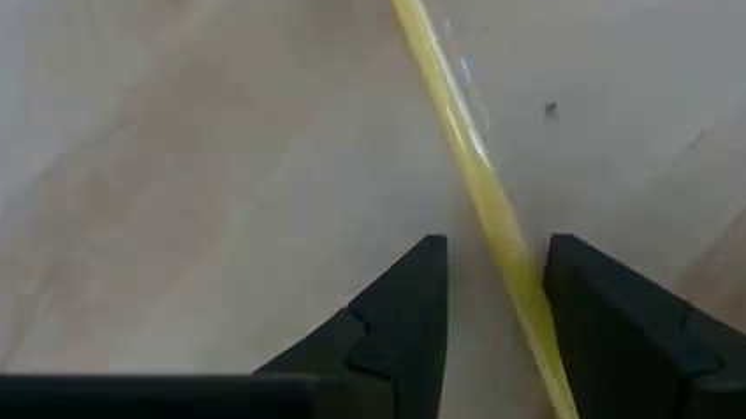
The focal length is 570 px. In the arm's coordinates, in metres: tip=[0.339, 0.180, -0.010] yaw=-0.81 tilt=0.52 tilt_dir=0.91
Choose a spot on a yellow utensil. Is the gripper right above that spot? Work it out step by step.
Yellow utensil: pixel (446, 108)
Spot straight below the gripper: (503, 265)
Offset right in the image: about -0.011 m
Offset up in the image: about 0.032 m
Image right, in the arm's axes = (cos(yaw), sin(yaw)) = (cos(-0.81), sin(-0.81)) = (0.689, -0.724)
Image up, in the arm's axes = (-sin(yaw), cos(yaw)) = (0.724, 0.689)
Move = offset right * image right + offset up * image up = -0.011 * (0.689, -0.724) + 0.032 * (0.724, 0.689) = (0.016, 0.030) m
Goal = tip + move = (0.339, 0.180) + (0.016, 0.030) = (0.355, 0.210) m
Length of the move = sqrt(0.016^2 + 0.030^2) = 0.034 m
Lined up (within 0.02 m)? 0.034 >= 0.02, so no
